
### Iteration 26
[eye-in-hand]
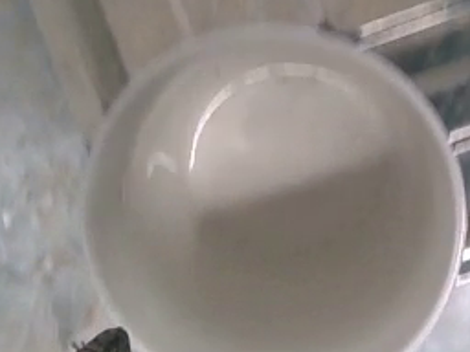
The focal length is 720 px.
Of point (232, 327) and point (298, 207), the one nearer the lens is point (232, 327).
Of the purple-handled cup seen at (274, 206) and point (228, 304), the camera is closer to point (228, 304).
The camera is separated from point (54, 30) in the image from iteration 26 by 0.246 m.
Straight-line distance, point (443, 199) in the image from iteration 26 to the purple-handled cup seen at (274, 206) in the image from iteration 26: 0.089 m.

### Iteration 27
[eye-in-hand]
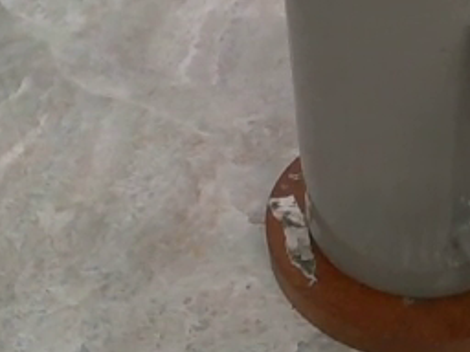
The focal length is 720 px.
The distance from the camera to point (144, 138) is 0.326 m.
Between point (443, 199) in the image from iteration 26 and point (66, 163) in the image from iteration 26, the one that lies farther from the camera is point (66, 163) in the image from iteration 26.
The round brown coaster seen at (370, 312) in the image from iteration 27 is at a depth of 0.225 m.
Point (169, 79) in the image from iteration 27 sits 0.359 m from the camera.
